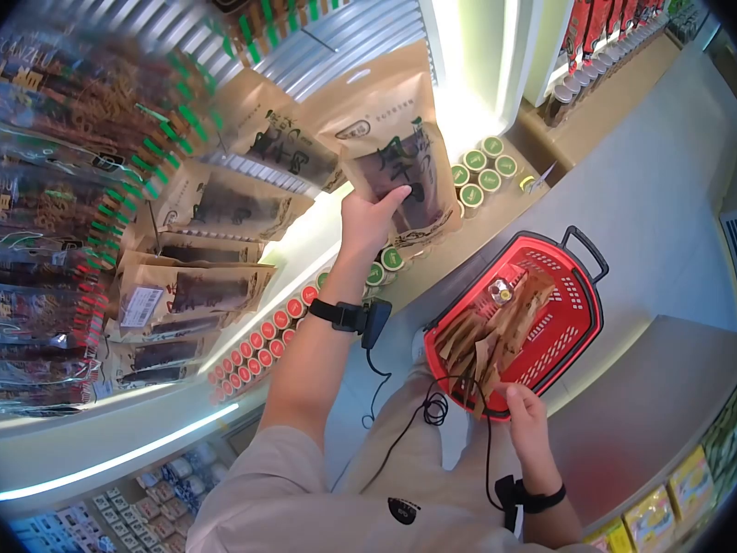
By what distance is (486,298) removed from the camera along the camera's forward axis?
1.010 metres

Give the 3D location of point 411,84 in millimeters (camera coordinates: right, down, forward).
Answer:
(43, -188, 231)

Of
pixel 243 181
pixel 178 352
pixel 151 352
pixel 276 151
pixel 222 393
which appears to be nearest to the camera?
pixel 276 151

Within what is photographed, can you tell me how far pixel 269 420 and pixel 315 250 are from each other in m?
0.511

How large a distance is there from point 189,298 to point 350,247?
30.9cm

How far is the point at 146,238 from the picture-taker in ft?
1.195

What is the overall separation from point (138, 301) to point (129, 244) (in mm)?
97

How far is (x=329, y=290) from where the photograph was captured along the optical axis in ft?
1.192

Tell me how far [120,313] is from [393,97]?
465 mm

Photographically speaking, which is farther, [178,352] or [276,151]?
[178,352]

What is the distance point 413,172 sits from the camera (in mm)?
330

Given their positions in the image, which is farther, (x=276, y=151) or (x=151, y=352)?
(x=151, y=352)

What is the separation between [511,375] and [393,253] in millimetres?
600

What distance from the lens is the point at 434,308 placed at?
3.665ft

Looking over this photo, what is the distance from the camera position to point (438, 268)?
2.492ft

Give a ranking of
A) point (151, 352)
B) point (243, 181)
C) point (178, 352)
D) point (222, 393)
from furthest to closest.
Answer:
point (222, 393)
point (178, 352)
point (151, 352)
point (243, 181)

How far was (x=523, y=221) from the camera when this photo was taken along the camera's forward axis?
39.68 inches

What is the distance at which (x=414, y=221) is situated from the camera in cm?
44.6

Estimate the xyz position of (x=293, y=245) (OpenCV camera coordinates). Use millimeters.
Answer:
(-205, -84, 759)

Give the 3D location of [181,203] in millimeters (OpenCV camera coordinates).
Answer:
(-273, -106, 339)

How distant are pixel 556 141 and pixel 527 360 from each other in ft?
2.276

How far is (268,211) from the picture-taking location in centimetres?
52.7
